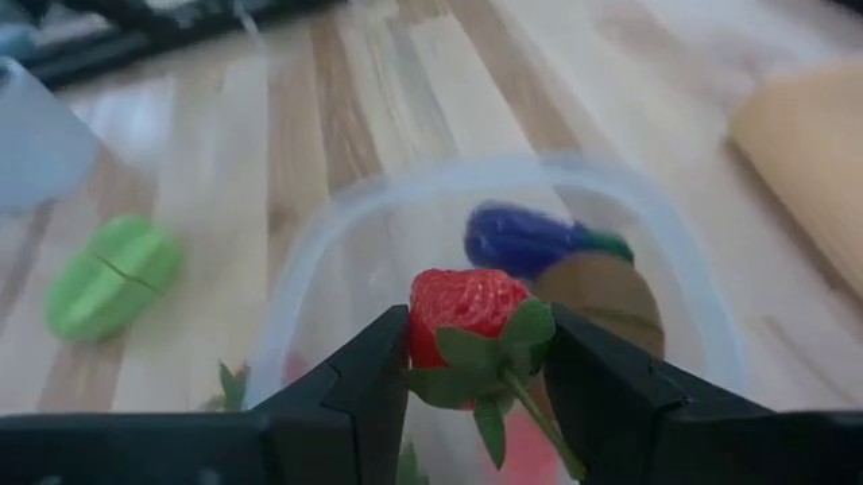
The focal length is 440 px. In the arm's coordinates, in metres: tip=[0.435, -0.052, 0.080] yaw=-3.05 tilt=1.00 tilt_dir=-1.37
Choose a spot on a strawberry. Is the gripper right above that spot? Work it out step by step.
Strawberry: pixel (468, 301)
Where the gripper would land: (476, 320)
Gap right in the image ≈ 0.000 m
Gap up in the image ≈ -0.006 m, ignoring height (the point only appears above the landing spot because of the viewpoint)
Image right, in the arm's axes = (cos(yaw), sin(yaw)) = (cos(-3.05), sin(-3.05)) = (-0.996, -0.091)
Image up, in the arm's axes = (-sin(yaw), cos(yaw)) = (0.091, -0.996)
Move = gap right · image right + gap up · image up = 0.000 · (-0.996, -0.091) + (-0.006) · (0.091, -0.996) = (-0.001, 0.006) m
New position = tip + move = (0.435, -0.052) + (-0.001, 0.006) = (0.434, -0.046) m
Length of the move = √((-0.001)² + 0.006²) = 0.006 m
Lined up (within 0.02 m)? 0.006 < 0.02, so yes
